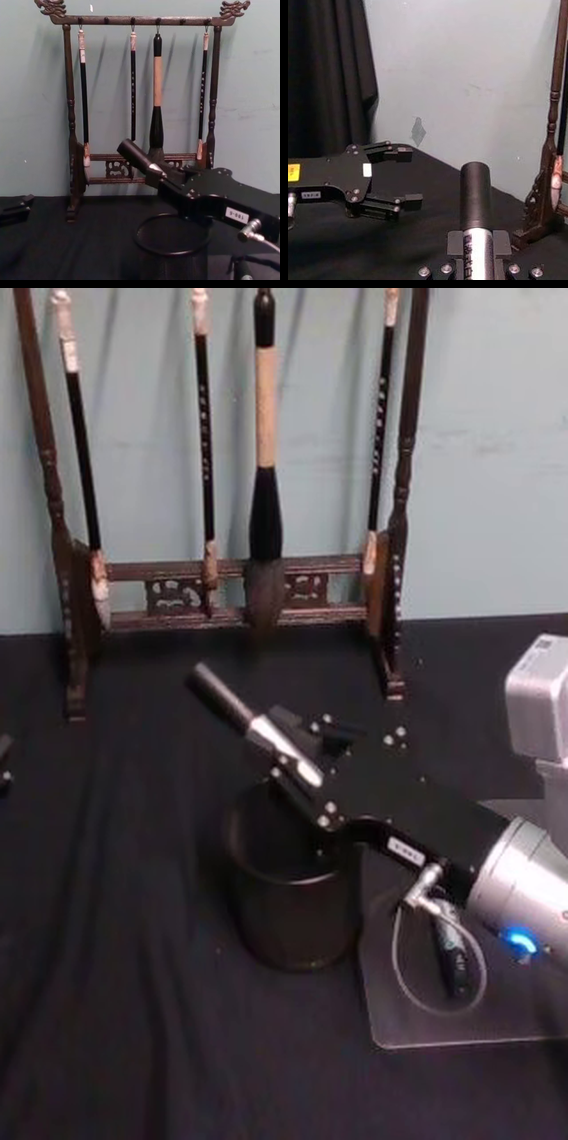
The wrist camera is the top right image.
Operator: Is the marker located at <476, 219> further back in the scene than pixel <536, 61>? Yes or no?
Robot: No
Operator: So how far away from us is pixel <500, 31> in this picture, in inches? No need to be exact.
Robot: 21 inches
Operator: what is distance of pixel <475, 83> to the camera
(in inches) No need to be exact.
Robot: 24 inches
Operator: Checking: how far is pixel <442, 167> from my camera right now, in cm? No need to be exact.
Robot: 71 centimetres
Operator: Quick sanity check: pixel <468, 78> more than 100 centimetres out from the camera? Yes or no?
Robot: No
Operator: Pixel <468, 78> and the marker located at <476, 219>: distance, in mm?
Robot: 495 millimetres
